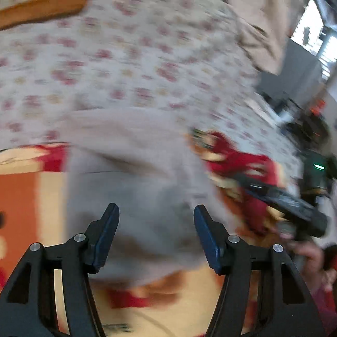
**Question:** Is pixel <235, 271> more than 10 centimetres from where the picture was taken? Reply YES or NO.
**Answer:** NO

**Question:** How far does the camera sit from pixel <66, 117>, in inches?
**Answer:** 10 inches

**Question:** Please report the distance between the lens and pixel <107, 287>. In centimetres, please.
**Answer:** 16 centimetres

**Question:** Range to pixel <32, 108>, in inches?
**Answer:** 9 inches

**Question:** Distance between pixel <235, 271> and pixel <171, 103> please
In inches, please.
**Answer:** 16 inches

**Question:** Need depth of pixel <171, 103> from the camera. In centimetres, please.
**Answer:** 39 centimetres

